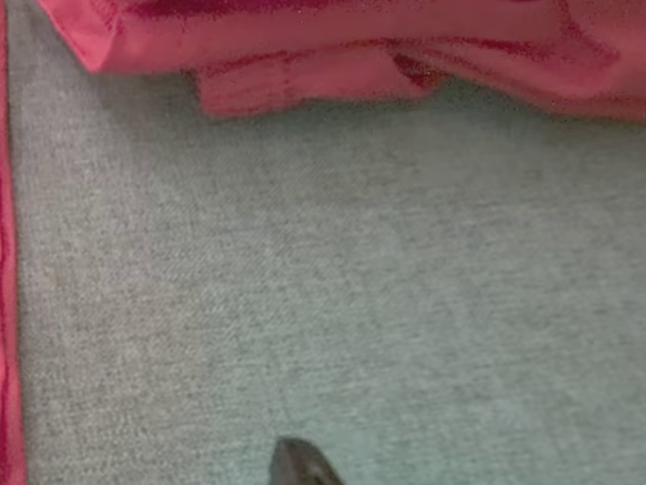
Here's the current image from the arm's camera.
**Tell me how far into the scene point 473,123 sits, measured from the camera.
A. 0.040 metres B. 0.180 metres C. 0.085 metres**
B

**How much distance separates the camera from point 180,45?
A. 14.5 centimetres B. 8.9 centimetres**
A

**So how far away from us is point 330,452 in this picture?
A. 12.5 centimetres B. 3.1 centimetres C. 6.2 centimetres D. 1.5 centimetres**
A

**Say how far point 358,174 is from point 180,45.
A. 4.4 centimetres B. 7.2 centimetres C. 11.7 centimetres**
A

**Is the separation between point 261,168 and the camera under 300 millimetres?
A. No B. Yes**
B

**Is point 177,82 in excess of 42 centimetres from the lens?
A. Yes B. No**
B

